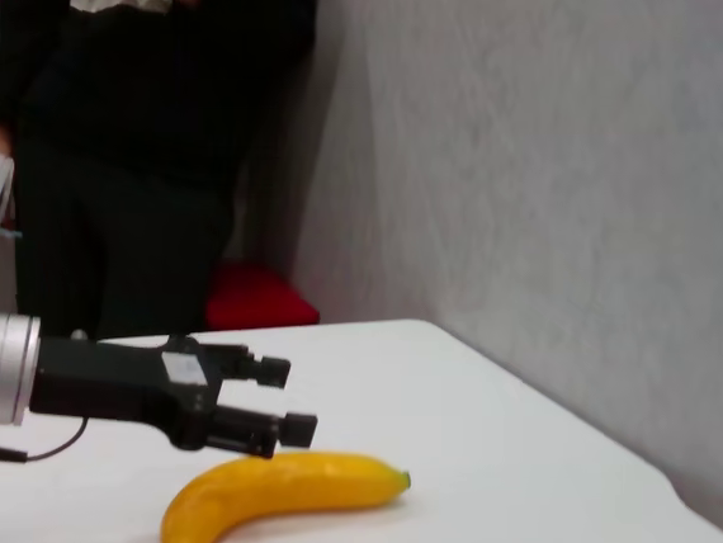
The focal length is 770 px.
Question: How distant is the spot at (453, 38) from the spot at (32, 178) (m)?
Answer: 0.776 meters

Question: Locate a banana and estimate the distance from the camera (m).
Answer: (278, 489), 0.547 meters

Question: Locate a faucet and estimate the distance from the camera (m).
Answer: no faucet in view

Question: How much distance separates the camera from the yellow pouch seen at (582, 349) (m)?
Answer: not found

